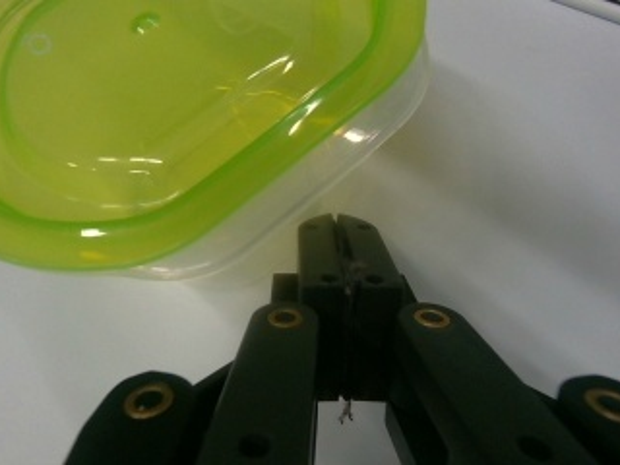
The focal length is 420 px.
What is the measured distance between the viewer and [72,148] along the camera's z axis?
6.00 inches

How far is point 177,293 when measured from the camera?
121 millimetres

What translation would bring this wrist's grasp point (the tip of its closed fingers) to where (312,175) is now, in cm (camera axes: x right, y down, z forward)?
(-0.3, -2.2, 0.4)

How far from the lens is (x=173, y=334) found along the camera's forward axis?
116 mm

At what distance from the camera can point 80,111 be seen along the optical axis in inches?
6.33

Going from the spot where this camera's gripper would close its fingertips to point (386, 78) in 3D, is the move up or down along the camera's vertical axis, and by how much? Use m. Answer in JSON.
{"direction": "up", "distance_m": 0.053}

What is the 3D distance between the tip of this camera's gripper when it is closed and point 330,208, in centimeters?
1.3

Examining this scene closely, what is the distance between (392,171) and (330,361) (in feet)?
0.224

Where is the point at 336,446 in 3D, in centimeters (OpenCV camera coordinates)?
(0.6, 4.7, 9.3)

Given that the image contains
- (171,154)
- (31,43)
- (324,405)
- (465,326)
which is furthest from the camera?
(31,43)

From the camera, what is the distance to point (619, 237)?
109mm

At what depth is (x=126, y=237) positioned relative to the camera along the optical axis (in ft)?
0.375

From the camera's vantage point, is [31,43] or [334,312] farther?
[31,43]

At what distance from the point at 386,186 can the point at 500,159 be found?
33 mm

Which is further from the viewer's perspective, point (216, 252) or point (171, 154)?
point (171, 154)

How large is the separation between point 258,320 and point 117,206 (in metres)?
0.082

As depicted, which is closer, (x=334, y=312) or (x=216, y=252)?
(x=334, y=312)

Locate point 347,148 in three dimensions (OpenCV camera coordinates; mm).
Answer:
(10, -24, 119)

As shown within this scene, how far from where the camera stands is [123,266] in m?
0.122

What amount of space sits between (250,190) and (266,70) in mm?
59

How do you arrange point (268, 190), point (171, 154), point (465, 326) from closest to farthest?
point (465, 326) → point (268, 190) → point (171, 154)

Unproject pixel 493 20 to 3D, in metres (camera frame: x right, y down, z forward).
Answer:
(0.063, -0.073, 0.146)

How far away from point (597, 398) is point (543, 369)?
0.044 metres

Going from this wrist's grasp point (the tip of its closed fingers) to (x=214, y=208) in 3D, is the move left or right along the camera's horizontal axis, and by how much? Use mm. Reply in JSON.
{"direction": "left", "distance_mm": 30}

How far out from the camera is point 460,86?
0.449 ft

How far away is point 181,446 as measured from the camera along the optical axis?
0.051 meters

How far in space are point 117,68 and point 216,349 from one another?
12.5cm
